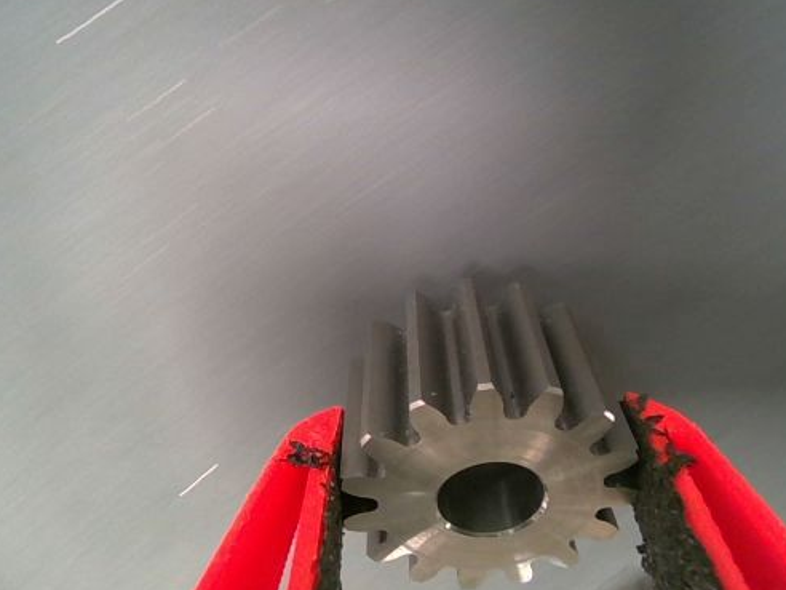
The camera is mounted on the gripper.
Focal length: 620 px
### Judging by the image, how wide do you think the larger gear is? In cm, please.
4 centimeters

